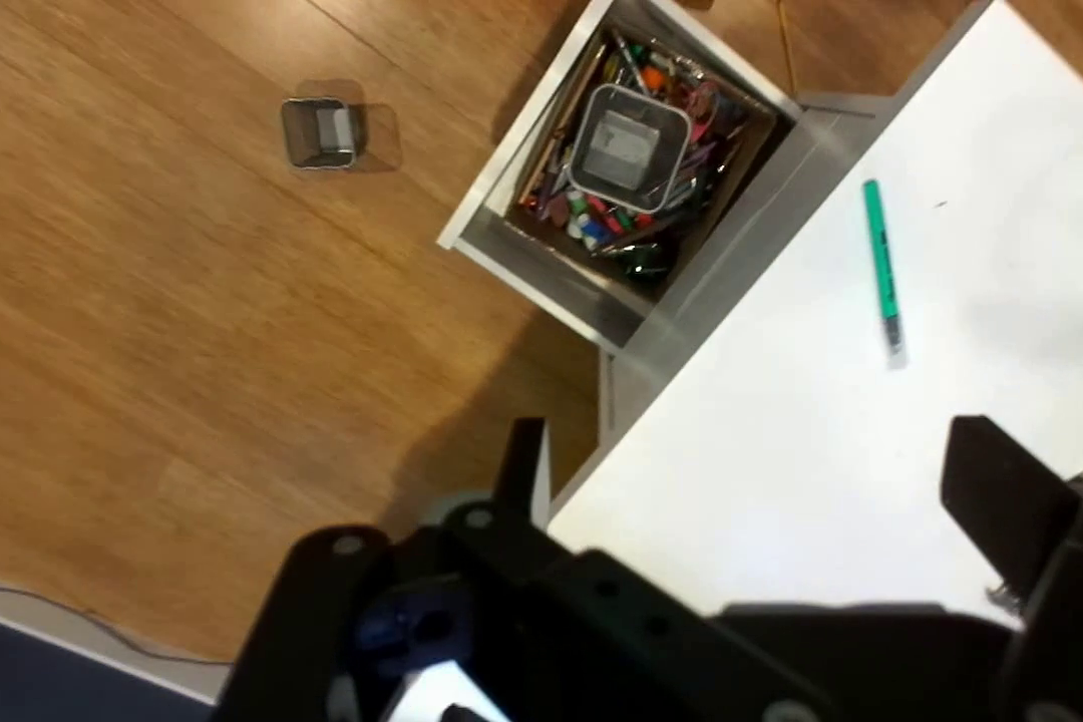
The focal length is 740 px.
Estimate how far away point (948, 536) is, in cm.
58.6
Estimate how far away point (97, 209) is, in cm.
119.3
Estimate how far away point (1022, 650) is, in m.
0.08
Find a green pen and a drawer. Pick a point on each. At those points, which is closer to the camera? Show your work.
Green pen: pixel (889, 312), depth ≈ 51.2 cm
Drawer: pixel (591, 302), depth ≈ 89.0 cm
Compare the depths: 51.2 < 89.0
Answer: green pen
